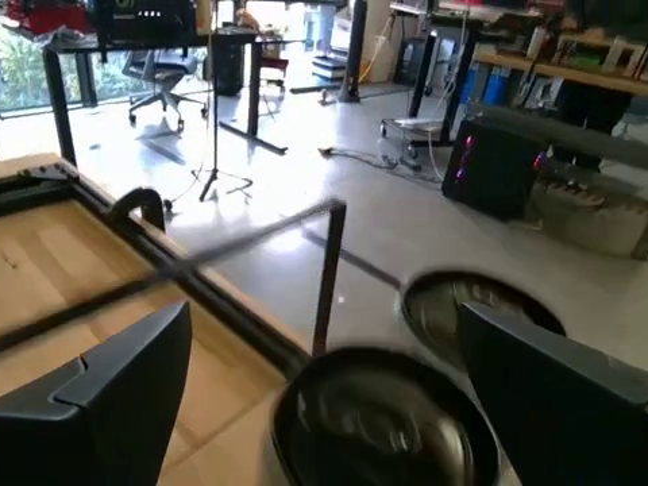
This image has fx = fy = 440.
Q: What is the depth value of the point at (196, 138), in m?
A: 3.341 m
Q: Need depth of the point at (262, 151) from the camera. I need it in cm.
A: 328.2 cm
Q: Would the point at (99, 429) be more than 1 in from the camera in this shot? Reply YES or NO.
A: YES
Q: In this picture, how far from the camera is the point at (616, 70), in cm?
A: 260.4 cm
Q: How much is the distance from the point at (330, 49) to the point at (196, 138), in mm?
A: 2432 mm
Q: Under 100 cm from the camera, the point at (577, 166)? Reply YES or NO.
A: NO
